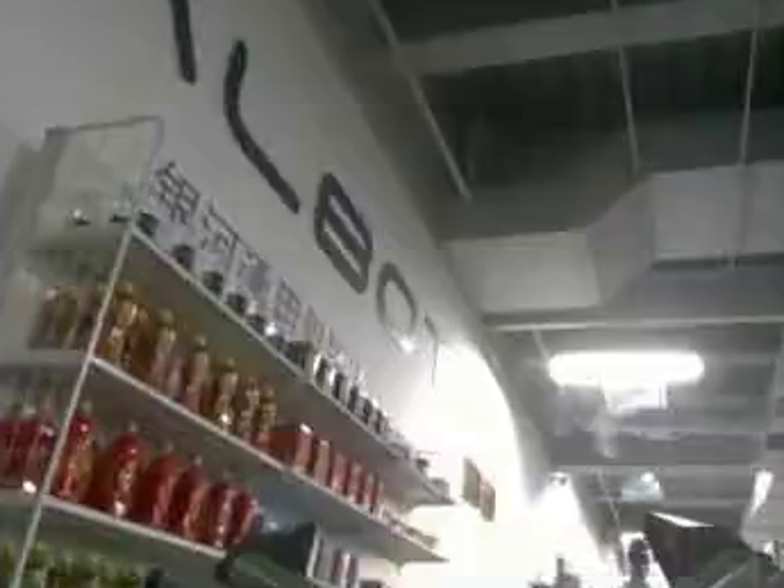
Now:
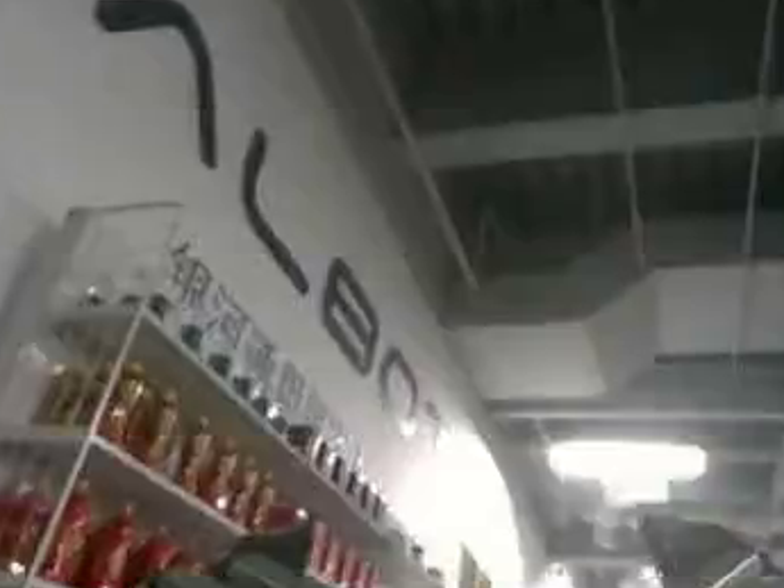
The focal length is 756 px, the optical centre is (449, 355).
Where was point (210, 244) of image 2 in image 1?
[194, 161]
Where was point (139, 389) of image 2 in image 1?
[134, 310]
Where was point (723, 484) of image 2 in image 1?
[721, 388]
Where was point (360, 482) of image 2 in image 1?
[361, 398]
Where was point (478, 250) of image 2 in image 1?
[470, 161]
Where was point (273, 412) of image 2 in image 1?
[271, 330]
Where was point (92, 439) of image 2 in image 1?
[90, 360]
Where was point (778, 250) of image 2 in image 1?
[775, 150]
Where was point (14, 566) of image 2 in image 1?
[26, 486]
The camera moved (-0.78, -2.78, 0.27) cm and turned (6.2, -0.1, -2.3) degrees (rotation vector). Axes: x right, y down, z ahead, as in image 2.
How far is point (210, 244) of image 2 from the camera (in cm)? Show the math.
Match in image 1: (194, 161)
Lens distortion: small
Without the rotation = (194, 161) rotated by (-6.2, 0.1, 2.3) degrees = (207, 236)
Parallax in y = 236 - 244 = -8 px, too small to triangulate
Depth ≈ 276.7 cm
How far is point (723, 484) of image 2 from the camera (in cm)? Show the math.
Match in image 1: (721, 388)
Lens distortion: small
Without the rotation = (721, 388) rotated by (-6.2, 0.1, 2.3) degrees = (722, 482)
Parallax in y = 482 - 484 = -2 px, too small to triangulate
Depth ≈ 726.8 cm
